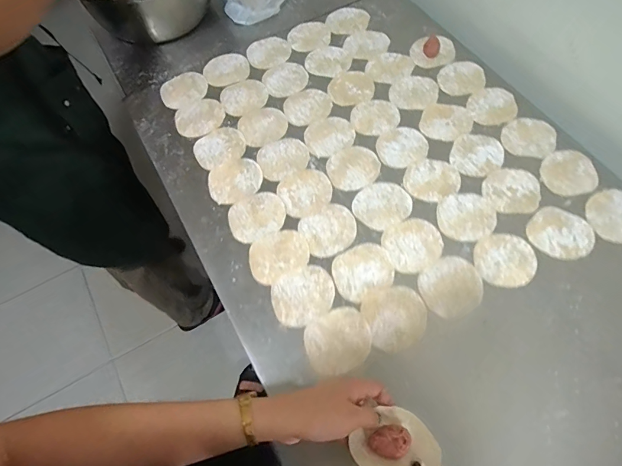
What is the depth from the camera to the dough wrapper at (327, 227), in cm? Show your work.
Edge pixels: (307, 242), (354, 217)
Physical size parallel to the image plane ≈ 7.8 cm
Size in pixels = √((354 − 307)² + (242 − 217)²) = 53 px
Focal length ≈ 390 px
Depth = focal length × physical size ÷ size in pixels = 390 × 7.8 ÷ 53 = 57.4 cm
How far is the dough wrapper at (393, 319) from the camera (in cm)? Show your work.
Edge pixels: (360, 311), (427, 311)
Physical size parallel to the image plane ≈ 8.8 cm
Size in pixels = 427 − 360 = 67 px
Depth = focal length × physical size ÷ size in pixels = 390 × 8.8 ÷ 67 = 51.2 cm
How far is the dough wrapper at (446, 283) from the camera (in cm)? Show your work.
Edge pixels: (436, 261), (467, 314)
Physical size parallel to the image plane ≈ 8.3 cm
Size in pixels = √((467 − 436)² + (314 − 261)²) = 61 px
Depth = focal length × physical size ÷ size in pixels = 390 × 8.3 ÷ 61 = 53.1 cm
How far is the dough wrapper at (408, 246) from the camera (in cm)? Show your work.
Edge pixels: (389, 258), (438, 230)
Physical size parallel to the image plane ≈ 8.0 cm
Size in pixels = √((438 − 389)² + (258 − 230)²) = 56 px
Depth = focal length × physical size ÷ size in pixels = 390 × 8.0 ÷ 56 = 55.7 cm
